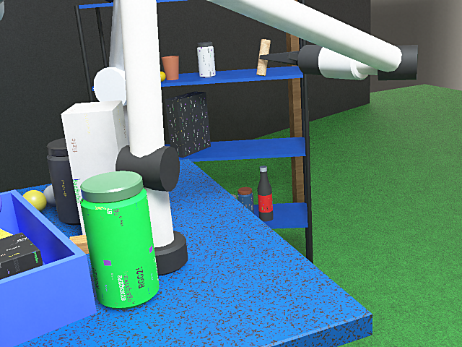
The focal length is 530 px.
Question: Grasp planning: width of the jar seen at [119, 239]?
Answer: 7.2 centimetres

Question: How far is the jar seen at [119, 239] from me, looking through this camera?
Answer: 58.4 centimetres

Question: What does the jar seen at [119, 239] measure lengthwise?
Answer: 15.8 centimetres

